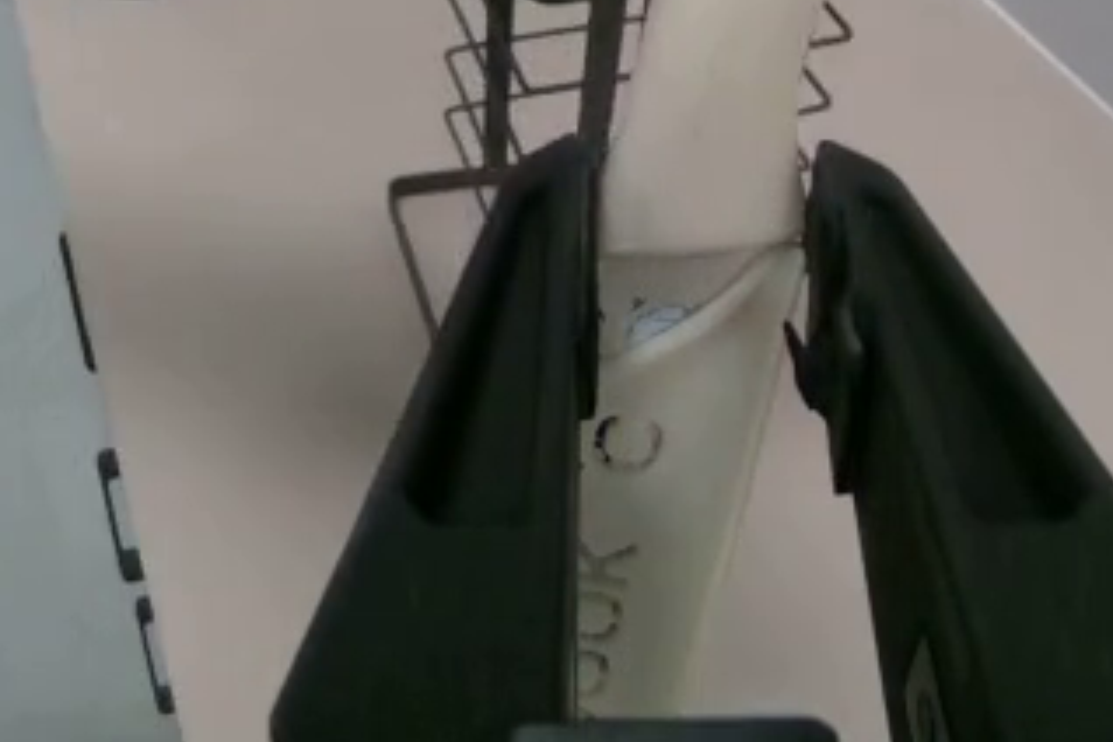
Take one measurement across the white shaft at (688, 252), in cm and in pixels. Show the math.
Actual span: about 2.1 cm
Edge pixels: (604, 237), (800, 272)
Apparent span = sqrt((800 - 604)^2 + (272 - 237)^2) = 199 px
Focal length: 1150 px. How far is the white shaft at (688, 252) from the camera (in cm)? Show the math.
Distance = focal length * actual span / apparent span = 1150 * 2.1 / 199 = 12.1 cm
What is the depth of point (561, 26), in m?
0.627
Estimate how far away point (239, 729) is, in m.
0.359
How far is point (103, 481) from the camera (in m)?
1.214
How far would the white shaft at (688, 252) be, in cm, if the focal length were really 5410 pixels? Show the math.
Distance = focal length * actual span / apparent span = 5410 * 2.1 / 199 = 57.1 cm
